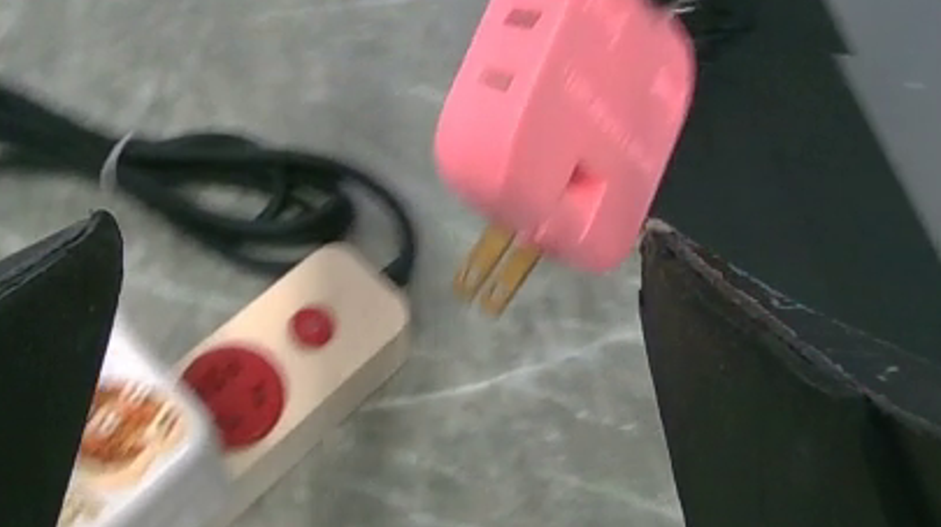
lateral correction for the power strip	left 0.056m
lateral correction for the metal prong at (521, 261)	right
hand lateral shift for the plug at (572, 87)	right 0.035m
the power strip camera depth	0.227m
